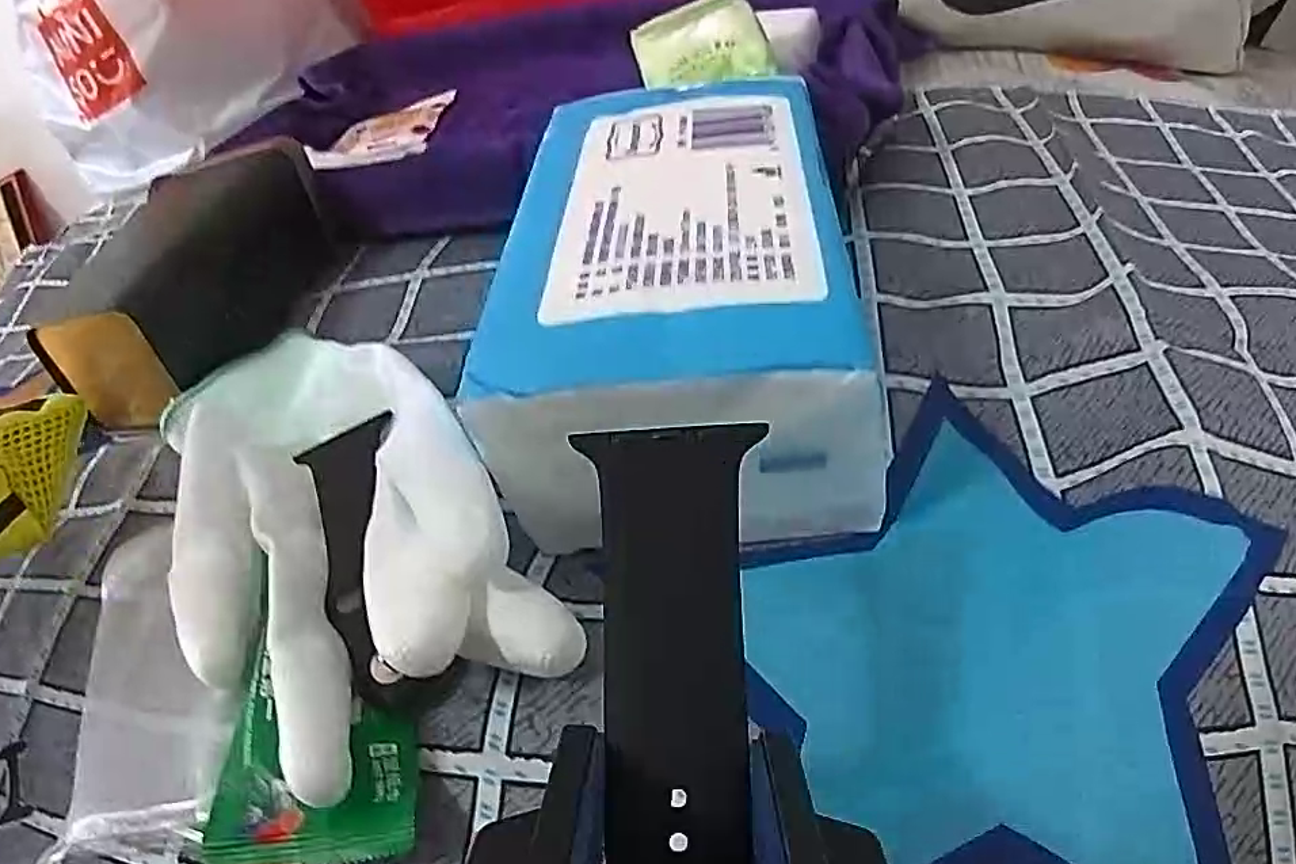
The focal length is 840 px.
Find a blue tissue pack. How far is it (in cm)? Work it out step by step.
Position in the image: (671, 281)
Edge pixels: (474, 337), (860, 301)
Span in pixels = √((860 − 474)² + (337 − 301)²) = 388 px
True span ≈ 8.6 cm
Depth = focal length × true span ÷ span in pixels = 840 × 8.6 ÷ 388 = 18.6 cm
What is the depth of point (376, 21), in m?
0.45
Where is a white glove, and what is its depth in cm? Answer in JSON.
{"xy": [445, 593], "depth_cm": 16.8}
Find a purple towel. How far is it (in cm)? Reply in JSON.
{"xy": [513, 67], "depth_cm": 44.0}
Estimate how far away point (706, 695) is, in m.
0.12
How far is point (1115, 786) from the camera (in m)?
0.14
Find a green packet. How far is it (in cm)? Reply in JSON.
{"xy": [256, 826], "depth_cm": 16.3}
